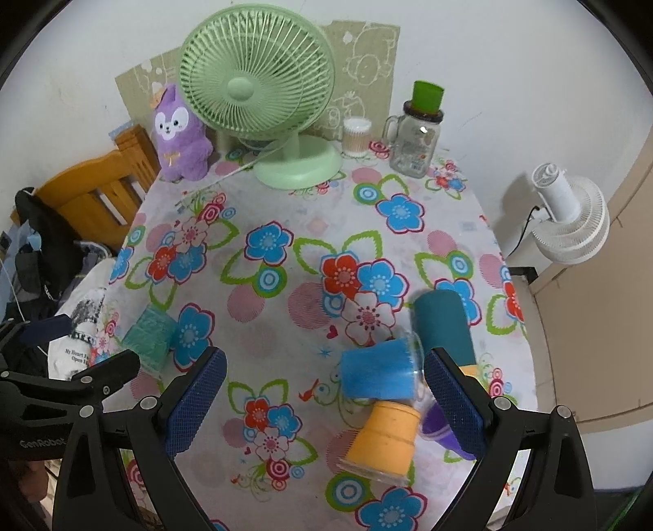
1. Ranking point (481,189) and point (358,467) by distance from the camera, which comes out farther?
point (481,189)
2. How far does point (181,213) lie from the point of view of this shot, in millimeters? Roughly is fine.
about 410 mm
3. Measure the straight-line distance from point (181,213) to point (323,210). Answer in millimeters. Roughly is fine.
about 269 mm
4. For point (519,274) and point (451,376), how much farther from the camera is the first, in millimeters? Roughly is fine.
about 1058 mm
